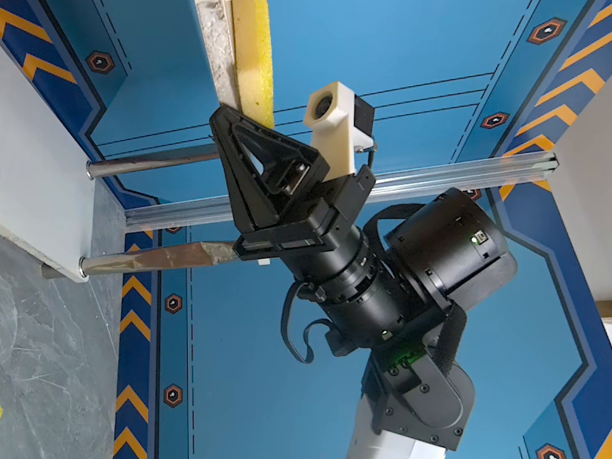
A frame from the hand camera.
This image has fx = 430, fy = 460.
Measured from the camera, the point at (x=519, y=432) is 0.885 m away.
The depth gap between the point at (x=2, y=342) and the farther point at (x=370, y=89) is 0.362 m.
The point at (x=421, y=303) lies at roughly 0.358 m from the camera.
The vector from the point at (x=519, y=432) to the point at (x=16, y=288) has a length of 0.880 m.
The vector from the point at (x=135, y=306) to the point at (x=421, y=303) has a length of 0.779 m.
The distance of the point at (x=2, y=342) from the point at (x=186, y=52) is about 0.487 m.
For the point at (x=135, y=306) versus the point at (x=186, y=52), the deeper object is the point at (x=135, y=306).
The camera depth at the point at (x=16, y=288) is 0.501 m.
